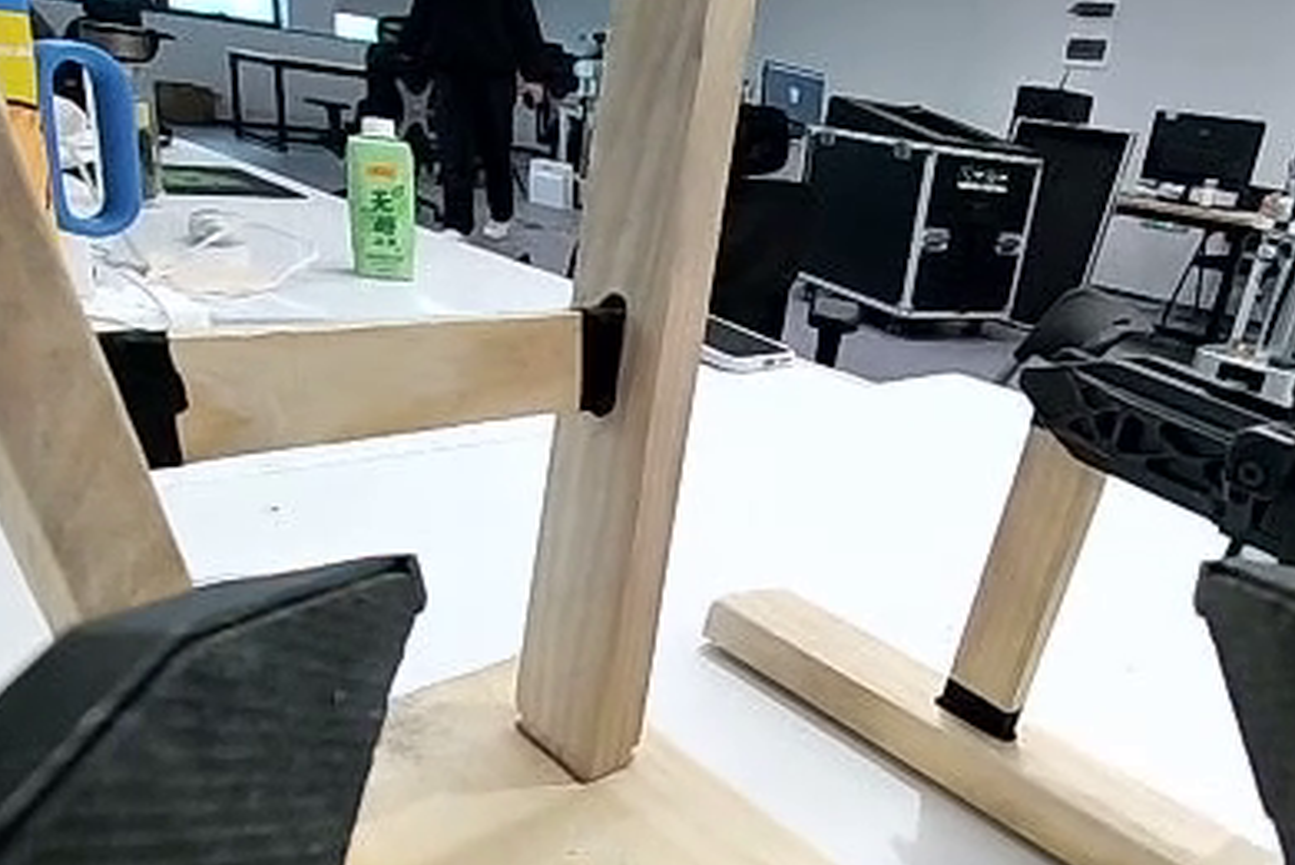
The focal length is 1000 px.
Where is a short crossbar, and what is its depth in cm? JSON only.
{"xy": [1025, 584], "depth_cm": 30.9}
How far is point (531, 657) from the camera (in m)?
0.28
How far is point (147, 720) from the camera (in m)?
0.06
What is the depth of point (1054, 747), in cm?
32.9
